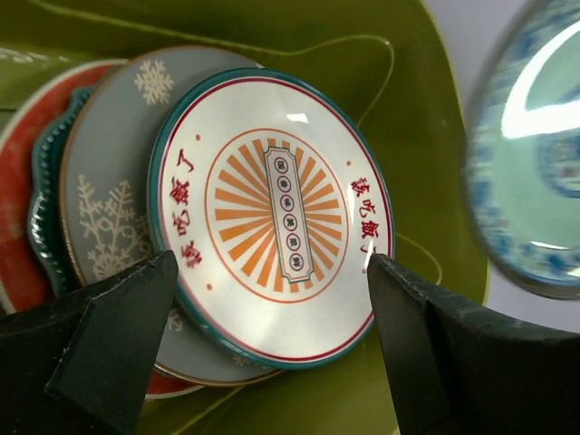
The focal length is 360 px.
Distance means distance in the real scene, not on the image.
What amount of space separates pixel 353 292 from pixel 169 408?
14.2 cm

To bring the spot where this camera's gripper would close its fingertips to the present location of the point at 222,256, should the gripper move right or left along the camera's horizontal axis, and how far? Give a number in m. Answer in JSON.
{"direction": "left", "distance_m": 0.029}

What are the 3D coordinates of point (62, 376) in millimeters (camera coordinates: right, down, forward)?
(-48, 34, 76)

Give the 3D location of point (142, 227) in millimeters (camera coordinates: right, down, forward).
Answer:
(-76, 4, 191)

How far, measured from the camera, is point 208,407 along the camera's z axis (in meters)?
0.23

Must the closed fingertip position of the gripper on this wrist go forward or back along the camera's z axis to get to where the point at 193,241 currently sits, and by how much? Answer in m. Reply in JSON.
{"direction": "forward", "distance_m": 0.040}

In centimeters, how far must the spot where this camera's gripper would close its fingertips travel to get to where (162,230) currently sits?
6.2

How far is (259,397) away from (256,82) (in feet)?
0.68

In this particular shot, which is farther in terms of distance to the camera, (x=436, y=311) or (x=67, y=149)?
(x=67, y=149)

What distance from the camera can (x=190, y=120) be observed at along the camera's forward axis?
0.20 meters

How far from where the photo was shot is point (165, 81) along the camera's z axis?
206mm

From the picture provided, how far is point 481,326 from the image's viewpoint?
0.232 feet

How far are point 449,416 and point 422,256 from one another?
0.29 meters

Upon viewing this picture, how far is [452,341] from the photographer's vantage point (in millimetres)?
75

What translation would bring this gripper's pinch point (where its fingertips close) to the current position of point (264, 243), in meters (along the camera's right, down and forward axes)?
(-0.007, -0.003, 0.075)

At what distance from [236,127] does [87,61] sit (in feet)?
0.35

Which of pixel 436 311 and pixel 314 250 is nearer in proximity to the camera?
pixel 436 311

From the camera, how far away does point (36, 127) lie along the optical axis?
176 mm

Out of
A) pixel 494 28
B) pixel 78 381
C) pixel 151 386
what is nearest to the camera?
pixel 78 381

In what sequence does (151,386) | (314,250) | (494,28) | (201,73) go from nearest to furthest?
(151,386) < (201,73) < (314,250) < (494,28)

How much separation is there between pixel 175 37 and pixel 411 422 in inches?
10.14

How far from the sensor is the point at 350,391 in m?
0.22

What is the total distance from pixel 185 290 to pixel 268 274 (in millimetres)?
59

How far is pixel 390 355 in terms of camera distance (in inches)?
4.70

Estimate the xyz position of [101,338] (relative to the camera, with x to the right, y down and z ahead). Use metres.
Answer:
(-0.047, 0.031, 0.092)

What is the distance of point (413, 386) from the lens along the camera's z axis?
3.86 inches
